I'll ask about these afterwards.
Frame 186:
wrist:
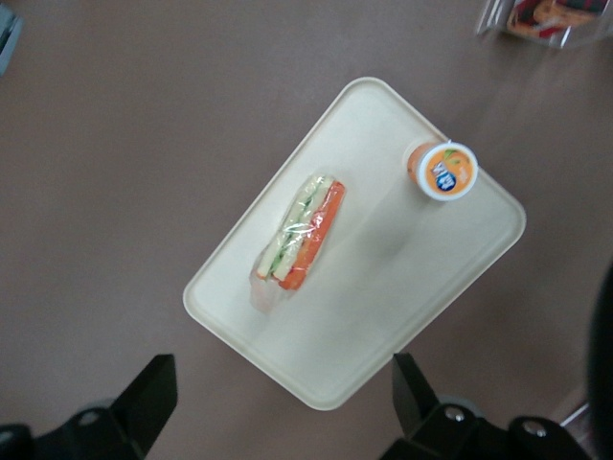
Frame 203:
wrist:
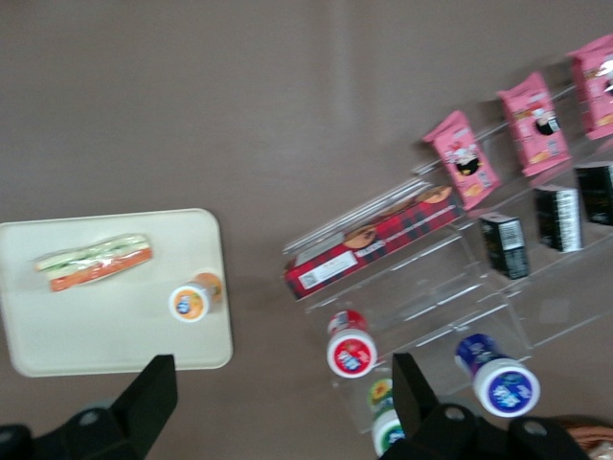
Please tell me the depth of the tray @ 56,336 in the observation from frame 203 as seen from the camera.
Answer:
It's 62 cm away.
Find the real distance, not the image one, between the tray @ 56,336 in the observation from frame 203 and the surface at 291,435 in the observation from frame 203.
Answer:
43 cm or so.
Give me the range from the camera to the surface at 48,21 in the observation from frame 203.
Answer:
55 cm.
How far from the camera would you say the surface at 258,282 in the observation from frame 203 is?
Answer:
Close to 59 cm.
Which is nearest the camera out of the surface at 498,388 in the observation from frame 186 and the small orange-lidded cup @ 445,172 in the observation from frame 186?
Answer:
The small orange-lidded cup @ 445,172 in the observation from frame 186 is nearer.
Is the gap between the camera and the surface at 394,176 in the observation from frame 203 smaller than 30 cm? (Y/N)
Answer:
N.
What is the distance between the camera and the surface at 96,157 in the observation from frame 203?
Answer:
57 cm or so.
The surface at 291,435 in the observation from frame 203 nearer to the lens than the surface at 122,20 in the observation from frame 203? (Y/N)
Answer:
N.
